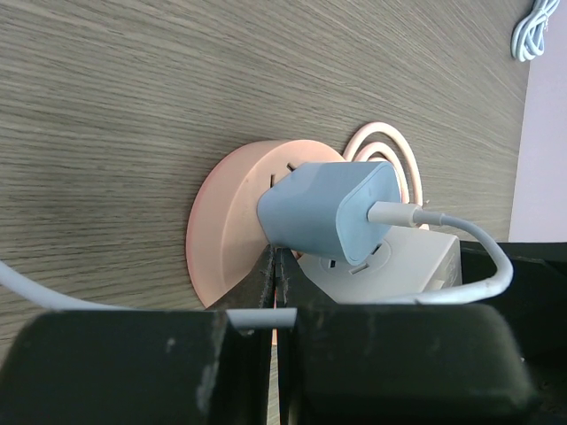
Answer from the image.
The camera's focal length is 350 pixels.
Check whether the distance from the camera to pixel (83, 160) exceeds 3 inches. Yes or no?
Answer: yes
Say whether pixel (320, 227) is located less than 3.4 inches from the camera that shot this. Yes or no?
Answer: no
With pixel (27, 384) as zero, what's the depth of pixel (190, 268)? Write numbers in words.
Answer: five inches
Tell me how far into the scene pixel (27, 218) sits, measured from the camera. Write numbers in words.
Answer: four inches
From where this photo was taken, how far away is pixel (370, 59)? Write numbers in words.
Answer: ten inches
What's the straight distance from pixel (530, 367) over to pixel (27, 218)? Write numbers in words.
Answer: eight inches
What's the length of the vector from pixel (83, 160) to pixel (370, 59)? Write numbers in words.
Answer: eight inches
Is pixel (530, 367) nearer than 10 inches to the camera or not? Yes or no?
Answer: yes
